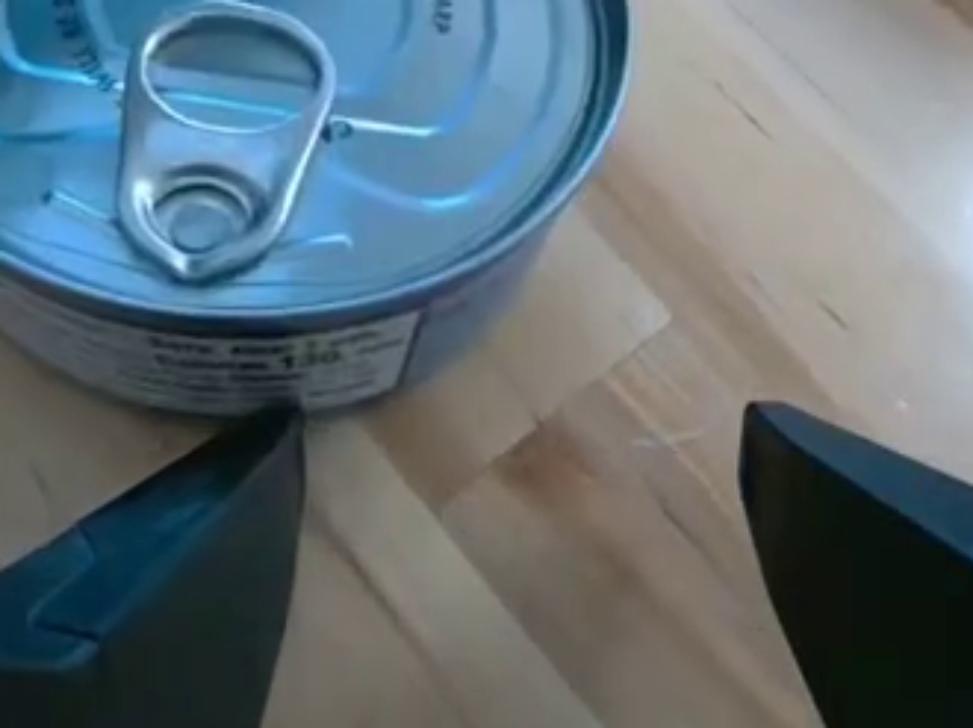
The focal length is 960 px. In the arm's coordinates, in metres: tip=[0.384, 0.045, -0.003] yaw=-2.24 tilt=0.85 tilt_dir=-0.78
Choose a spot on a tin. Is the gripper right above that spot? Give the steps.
Tin: at (222, 72)
Going straight down, the gripper lands at: (521, 468)
Gap right in the image: about -0.039 m
Gap up in the image: about 0.037 m
Image right, in the arm's axes = (cos(yaw), sin(yaw)) = (cos(-2.24), sin(-2.24)) = (-0.620, -0.784)
Image up, in the arm's axes = (-sin(yaw), cos(yaw)) = (0.784, -0.620)
Move = gap right * image right + gap up * image up = -0.039 * (-0.620, -0.784) + 0.037 * (0.784, -0.620) = (0.053, 0.008) m
New position = tip + move = (0.384, 0.045) + (0.053, 0.008) = (0.437, 0.053) m
Length of the move = sqrt(0.053^2 + 0.008^2) = 0.054 m
Lined up (within 0.02 m)? 0.054 >= 0.02, so no
